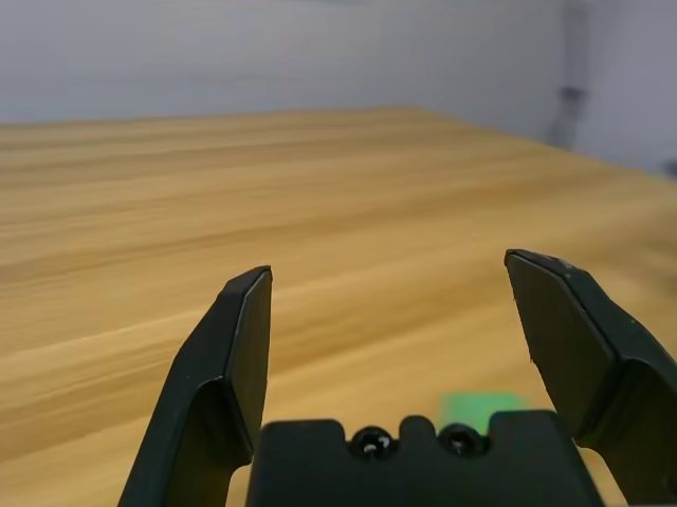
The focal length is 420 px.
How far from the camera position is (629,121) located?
1171 mm

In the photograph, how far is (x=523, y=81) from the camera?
4.110ft

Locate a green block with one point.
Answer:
(482, 404)

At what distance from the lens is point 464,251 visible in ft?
1.485

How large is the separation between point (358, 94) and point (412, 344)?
824 millimetres

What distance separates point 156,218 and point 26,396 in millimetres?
241

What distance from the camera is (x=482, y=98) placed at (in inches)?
47.40

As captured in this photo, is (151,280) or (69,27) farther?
(69,27)

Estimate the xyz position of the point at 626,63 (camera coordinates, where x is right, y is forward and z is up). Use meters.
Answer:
(0.795, 1.141, 0.526)

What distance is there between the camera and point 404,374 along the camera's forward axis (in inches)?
11.19

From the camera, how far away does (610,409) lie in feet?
0.258

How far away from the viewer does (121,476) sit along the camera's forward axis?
0.671ft

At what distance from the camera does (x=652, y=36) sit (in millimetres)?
1070

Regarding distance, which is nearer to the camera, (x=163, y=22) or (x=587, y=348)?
(x=587, y=348)

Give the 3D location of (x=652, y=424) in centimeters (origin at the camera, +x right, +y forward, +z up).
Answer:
(5.4, 7.1, -2.9)

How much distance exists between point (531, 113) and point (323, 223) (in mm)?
1150

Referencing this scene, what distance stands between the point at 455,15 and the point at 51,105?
925 millimetres

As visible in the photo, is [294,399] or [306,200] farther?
[306,200]
